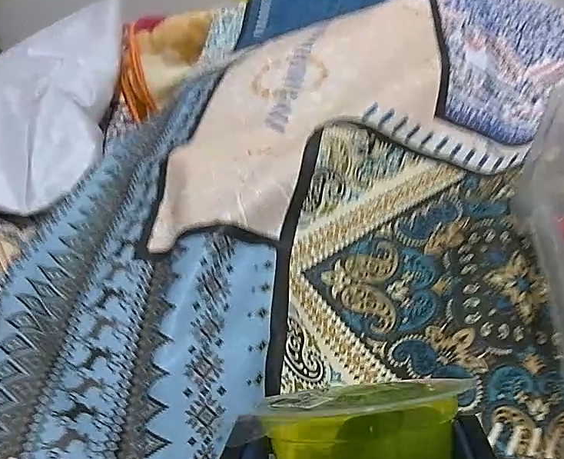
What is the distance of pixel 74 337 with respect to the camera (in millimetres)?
214

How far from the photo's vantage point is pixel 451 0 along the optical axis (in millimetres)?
373

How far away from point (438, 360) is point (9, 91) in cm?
66.1

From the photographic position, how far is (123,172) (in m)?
0.309

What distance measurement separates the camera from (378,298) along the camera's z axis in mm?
213

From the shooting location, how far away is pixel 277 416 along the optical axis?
0.335 ft

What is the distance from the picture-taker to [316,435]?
0.098 m

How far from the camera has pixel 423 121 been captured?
0.271 meters

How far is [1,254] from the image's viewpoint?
1.433 feet

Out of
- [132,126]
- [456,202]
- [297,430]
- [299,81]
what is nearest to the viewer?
[297,430]

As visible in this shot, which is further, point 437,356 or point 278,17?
point 278,17

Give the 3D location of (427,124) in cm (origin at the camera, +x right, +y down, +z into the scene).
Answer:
(8.5, -6.5, 27.2)

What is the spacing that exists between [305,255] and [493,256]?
0.094m

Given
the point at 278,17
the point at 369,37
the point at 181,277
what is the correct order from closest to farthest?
the point at 181,277 → the point at 369,37 → the point at 278,17

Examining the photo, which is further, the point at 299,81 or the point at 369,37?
the point at 369,37

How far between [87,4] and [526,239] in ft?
4.513

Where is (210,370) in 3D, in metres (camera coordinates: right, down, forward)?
(-0.030, 0.055, 0.180)

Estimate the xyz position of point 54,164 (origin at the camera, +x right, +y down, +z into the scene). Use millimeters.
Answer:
(-283, -89, 538)

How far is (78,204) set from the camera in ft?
0.974

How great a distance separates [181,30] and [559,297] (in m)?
0.525

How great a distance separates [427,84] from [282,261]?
6.14 inches

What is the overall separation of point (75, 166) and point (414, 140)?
1.421 feet

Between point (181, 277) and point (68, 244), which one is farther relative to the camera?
point (68, 244)
